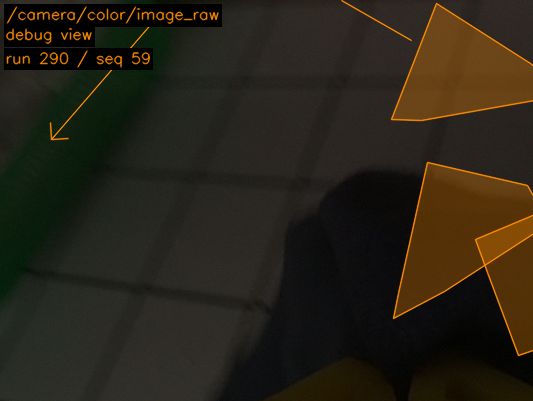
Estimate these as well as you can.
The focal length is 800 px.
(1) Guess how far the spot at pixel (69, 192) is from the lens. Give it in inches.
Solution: 27.5 inches
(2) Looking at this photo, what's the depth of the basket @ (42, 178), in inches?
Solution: 25.9 inches
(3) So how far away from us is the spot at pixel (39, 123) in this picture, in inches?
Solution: 24.9 inches
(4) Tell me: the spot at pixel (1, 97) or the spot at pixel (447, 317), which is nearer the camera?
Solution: The spot at pixel (447, 317)
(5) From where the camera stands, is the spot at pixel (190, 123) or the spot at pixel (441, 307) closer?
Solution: The spot at pixel (441, 307)
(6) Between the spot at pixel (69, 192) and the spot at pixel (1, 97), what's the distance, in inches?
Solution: 4.2 inches
